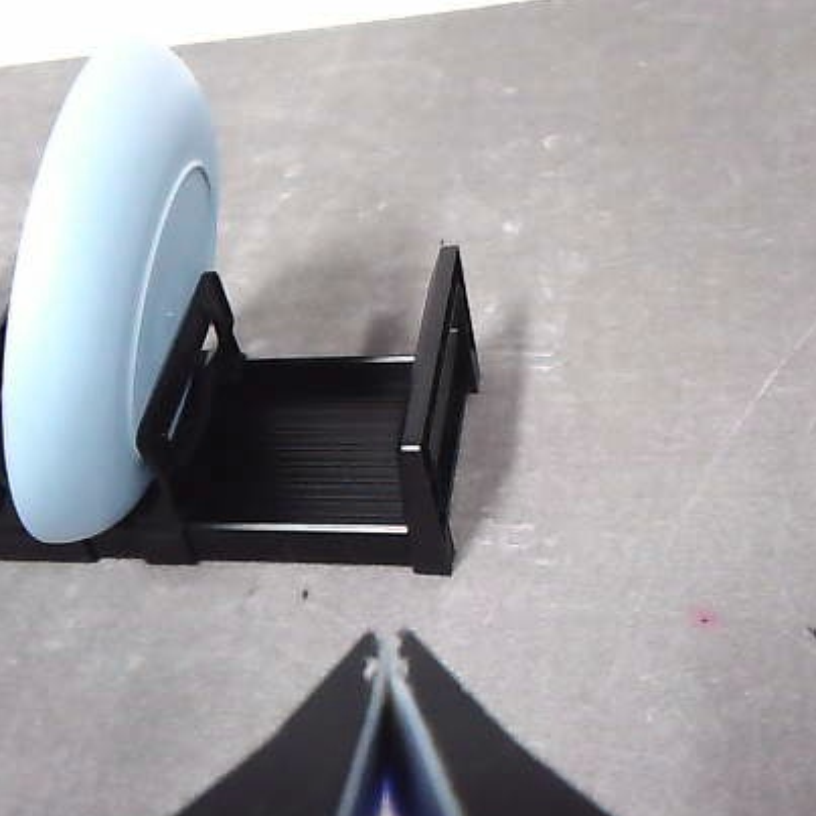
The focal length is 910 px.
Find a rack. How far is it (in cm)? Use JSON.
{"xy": [298, 460], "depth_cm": 42.7}
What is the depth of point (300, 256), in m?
0.542
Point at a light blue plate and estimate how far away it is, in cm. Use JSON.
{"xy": [118, 233], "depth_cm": 28.8}
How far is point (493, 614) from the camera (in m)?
0.362
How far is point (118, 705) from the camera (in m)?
0.368
